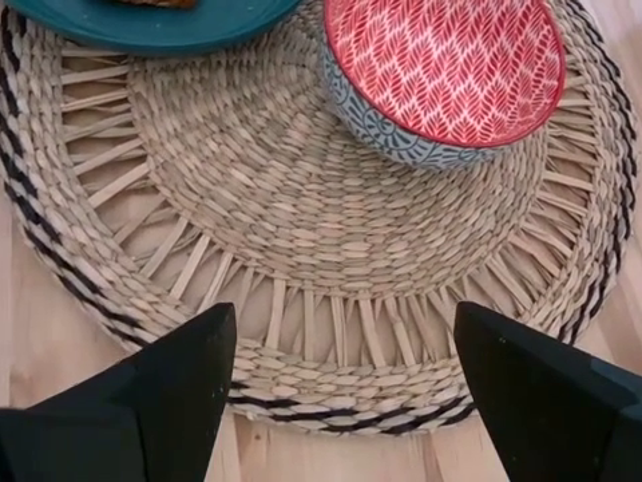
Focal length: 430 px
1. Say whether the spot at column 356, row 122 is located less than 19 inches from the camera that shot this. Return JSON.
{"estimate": true}
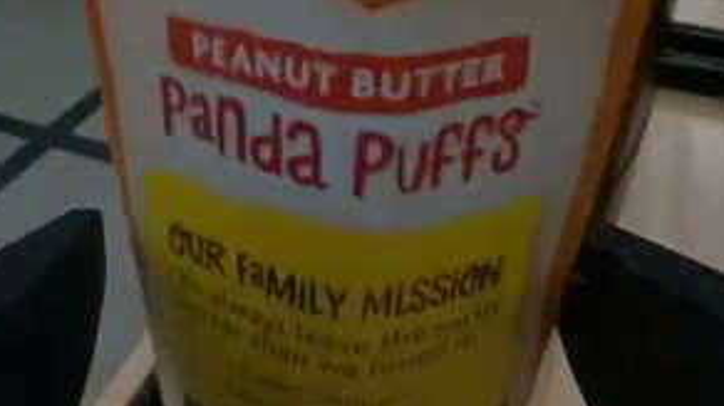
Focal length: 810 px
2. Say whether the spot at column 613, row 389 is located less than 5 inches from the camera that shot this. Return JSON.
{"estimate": true}
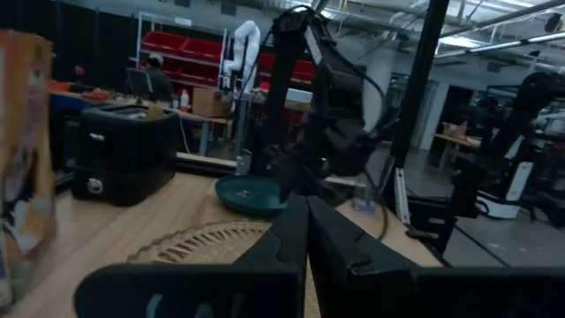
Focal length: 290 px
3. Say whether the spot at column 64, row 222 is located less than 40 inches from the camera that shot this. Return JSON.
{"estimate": true}
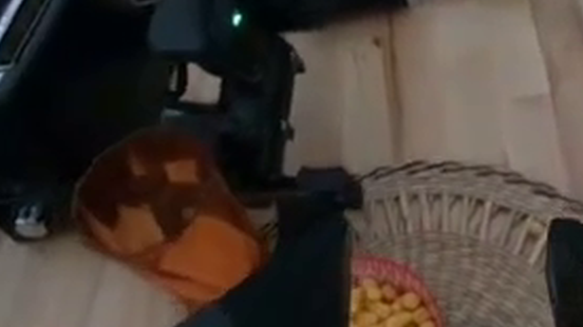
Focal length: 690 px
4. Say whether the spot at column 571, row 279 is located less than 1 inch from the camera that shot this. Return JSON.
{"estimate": false}
